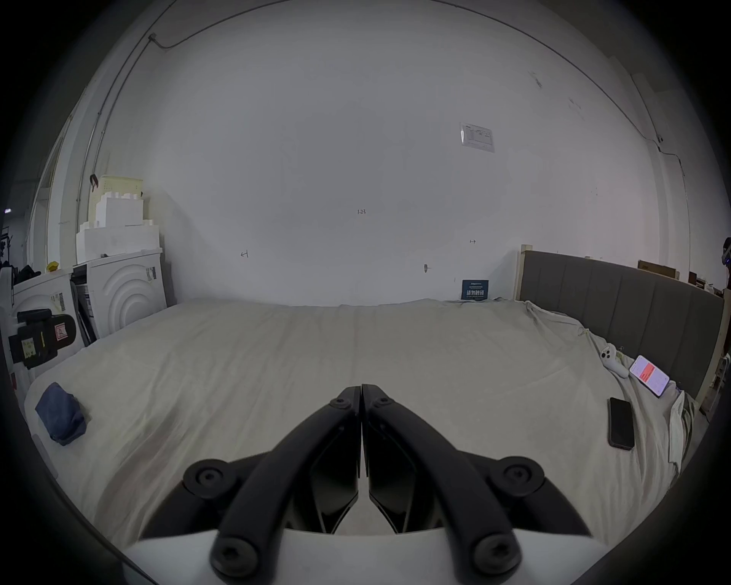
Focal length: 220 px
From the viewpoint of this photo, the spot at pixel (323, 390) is 0.419 m away.
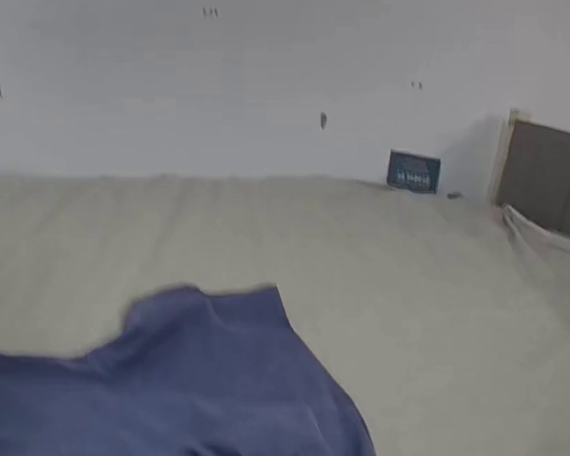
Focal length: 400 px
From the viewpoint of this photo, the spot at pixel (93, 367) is 0.294 m away.
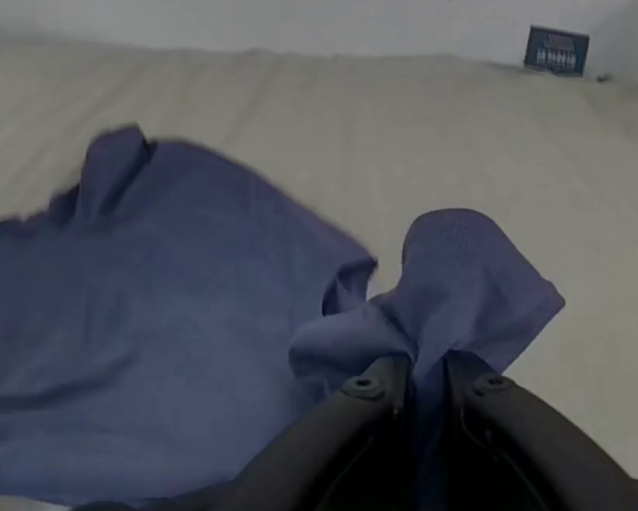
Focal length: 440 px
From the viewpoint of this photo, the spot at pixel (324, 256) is 0.333 m away.
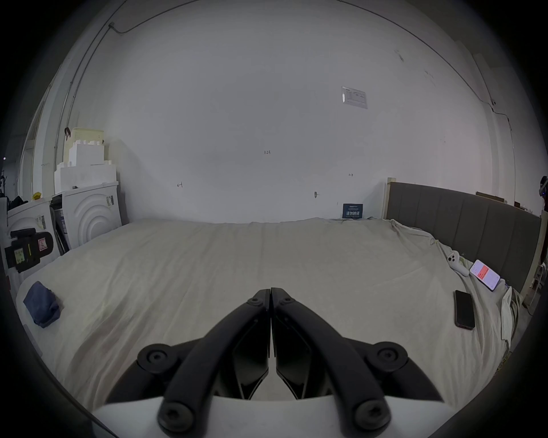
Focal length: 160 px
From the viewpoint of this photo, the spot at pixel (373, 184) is 1.099 m away.
